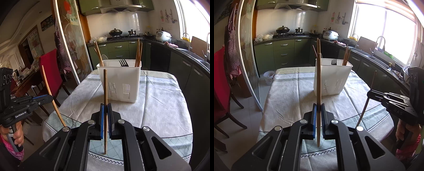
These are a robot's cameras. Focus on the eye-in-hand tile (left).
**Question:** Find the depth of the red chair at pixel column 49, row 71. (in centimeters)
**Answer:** 89.2 cm.

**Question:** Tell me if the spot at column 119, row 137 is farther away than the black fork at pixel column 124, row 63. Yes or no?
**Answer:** No.

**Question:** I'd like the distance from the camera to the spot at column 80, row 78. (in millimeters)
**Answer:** 1179 mm.

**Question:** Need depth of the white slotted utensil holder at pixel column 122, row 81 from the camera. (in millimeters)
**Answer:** 263 mm.

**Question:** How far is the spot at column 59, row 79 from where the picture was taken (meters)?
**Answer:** 1.175 m.

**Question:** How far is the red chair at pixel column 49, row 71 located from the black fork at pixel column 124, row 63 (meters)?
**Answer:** 1.019 m.

